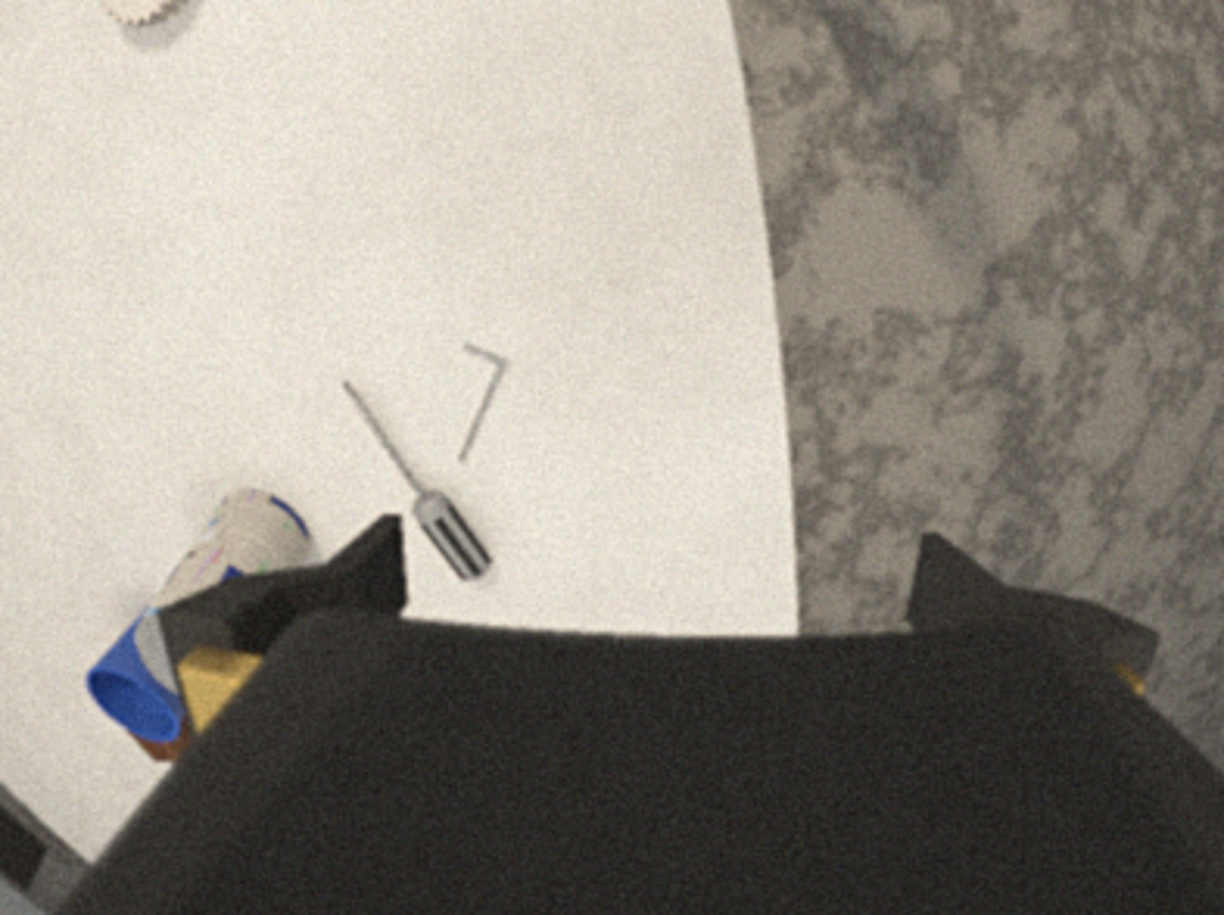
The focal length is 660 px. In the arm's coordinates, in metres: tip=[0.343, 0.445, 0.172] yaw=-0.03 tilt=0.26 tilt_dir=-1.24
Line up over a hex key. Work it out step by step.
Hex key: at (487, 396)
Where the gripper would land: (601, 269)
Offset right in the picture ≈ -0.057 m
Offset up in the picture ≈ -0.067 m
Picture right, in the arm's axes = (cos(yaw), sin(yaw)) = (cos(-0.03), sin(-0.03)) = (1.000, -0.030)
Picture up, in the arm's axes = (-sin(yaw), cos(yaw)) = (0.030, 1.000)
Move = offset right · picture right + offset up · picture up = -0.057 · (1.000, -0.030) + (-0.067) · (0.030, 1.000) = (-0.059, -0.065) m
Target = tip + move = (0.343, 0.445) + (-0.059, -0.065) = (0.284, 0.380) m
Distance to move = √((-0.059)² + (-0.065)²) = 0.088 m
Already lined up (within 0.02 m)? 0.088 ≥ 0.02, so no
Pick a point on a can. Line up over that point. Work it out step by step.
Can: at (228, 549)
Where the gripper would land: (601, 269)
Offset right in the picture ≈ -0.197 m
Offset up in the picture ≈ -0.129 m
Picture right, in the arm's axes = (cos(yaw), sin(yaw)) = (cos(-0.03), sin(-0.03)) = (1.000, -0.030)
Picture up, in the arm's axes = (-sin(yaw), cos(yaw)) = (0.030, 1.000)
Move = offset right · picture right + offset up · picture up = -0.197 · (1.000, -0.030) + (-0.129) · (0.030, 1.000) = (-0.201, -0.123) m
Target = tip + move = (0.343, 0.445) + (-0.201, -0.123) = (0.142, 0.322) m
Distance to move = √((-0.201)² + (-0.123)²) = 0.236 m
Already lined up (within 0.02 m)? 0.236 ≥ 0.02, so no
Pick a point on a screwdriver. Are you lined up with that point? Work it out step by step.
Screwdriver: at (437, 515)
Where the gripper would land: (601, 269)
Offset right in the picture ≈ -0.087 m
Offset up in the picture ≈ -0.130 m
Picture right, in the arm's axes = (cos(yaw), sin(yaw)) = (cos(-0.03), sin(-0.03)) = (1.000, -0.030)
Picture up, in the arm's axes = (-sin(yaw), cos(yaw)) = (0.030, 1.000)
Move = offset right · picture right + offset up · picture up = -0.087 · (1.000, -0.030) + (-0.130) · (0.030, 1.000) = (-0.091, -0.127) m
Target = tip + move = (0.343, 0.445) + (-0.091, -0.127) = (0.252, 0.318) m
Distance to move = √((-0.091)² + (-0.127)²) = 0.156 m
Lined up (within 0.02 m)? 0.156 ≥ 0.02, so no
